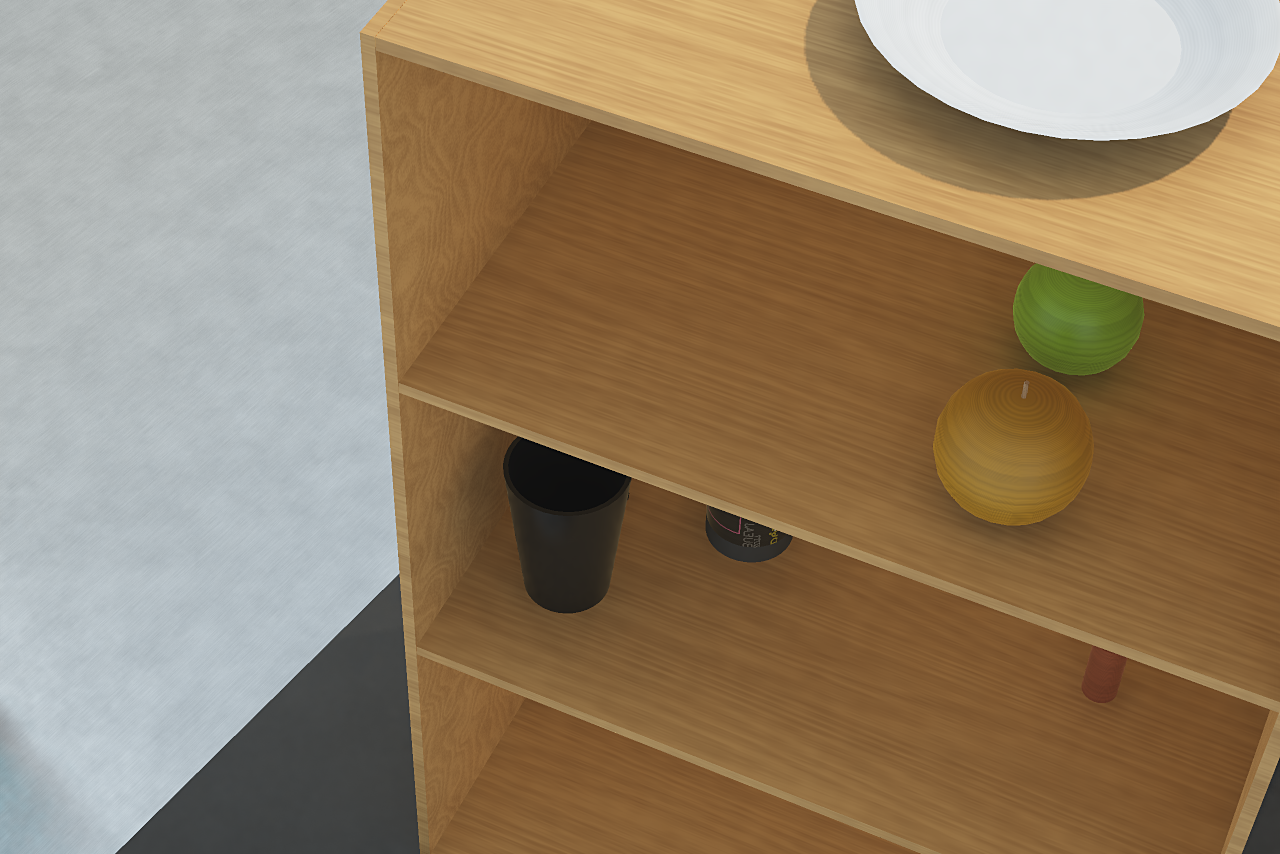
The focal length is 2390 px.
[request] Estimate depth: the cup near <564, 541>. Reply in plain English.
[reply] Around 1.40 m.
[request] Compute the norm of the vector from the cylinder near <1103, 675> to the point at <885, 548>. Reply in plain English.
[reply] Roughly 0.27 m in a straight line.
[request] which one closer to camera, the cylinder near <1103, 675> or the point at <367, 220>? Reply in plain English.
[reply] Should be the cylinder near <1103, 675>.
